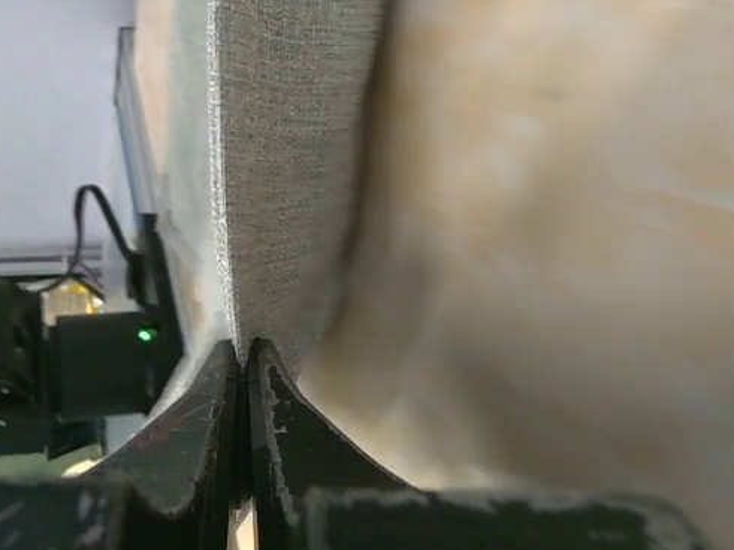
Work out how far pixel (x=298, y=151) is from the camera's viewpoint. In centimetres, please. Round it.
Pixel (x=298, y=151) sits about 14 cm away.
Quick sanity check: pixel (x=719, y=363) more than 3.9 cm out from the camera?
Yes
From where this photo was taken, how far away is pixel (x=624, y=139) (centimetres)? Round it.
9 cm.
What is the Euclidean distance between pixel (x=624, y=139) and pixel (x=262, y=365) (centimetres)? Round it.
Close to 7 cm.
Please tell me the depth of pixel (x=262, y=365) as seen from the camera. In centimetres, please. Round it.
About 12 cm.
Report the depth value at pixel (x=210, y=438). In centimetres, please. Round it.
About 9 cm.
